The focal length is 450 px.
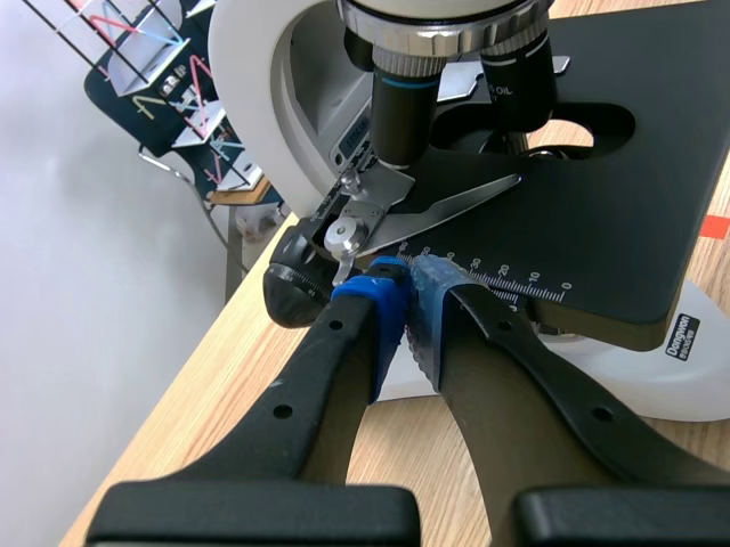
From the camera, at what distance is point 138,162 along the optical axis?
1278 millimetres

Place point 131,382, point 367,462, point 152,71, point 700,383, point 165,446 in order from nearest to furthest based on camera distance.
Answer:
point 700,383, point 367,462, point 165,446, point 152,71, point 131,382

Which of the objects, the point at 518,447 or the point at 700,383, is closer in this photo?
the point at 518,447

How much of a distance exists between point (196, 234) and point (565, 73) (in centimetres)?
140.4

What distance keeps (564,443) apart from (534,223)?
9.1 cm

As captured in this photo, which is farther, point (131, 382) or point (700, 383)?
point (131, 382)

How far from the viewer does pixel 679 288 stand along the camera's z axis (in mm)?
120

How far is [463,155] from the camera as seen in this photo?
174 mm

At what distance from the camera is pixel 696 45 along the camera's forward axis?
0.154 meters

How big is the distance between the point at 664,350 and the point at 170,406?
42.1 centimetres

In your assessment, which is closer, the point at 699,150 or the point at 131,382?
the point at 699,150

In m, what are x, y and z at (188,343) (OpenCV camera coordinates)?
(-0.551, 0.190, 1.369)

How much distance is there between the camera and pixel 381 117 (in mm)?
146

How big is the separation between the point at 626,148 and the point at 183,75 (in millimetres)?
1198

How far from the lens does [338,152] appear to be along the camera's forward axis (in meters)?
0.206

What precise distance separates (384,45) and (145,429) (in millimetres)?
450

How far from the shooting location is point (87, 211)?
3.779ft

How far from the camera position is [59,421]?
1.058 meters

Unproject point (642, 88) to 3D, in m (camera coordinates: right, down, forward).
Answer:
(0.095, -0.067, 0.154)

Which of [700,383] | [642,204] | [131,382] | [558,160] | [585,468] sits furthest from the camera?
[131,382]

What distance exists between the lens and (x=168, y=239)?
134.2 cm

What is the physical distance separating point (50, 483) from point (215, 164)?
86.4cm

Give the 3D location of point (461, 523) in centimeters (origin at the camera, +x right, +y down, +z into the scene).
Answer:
(5.7, 15.0, 27.5)
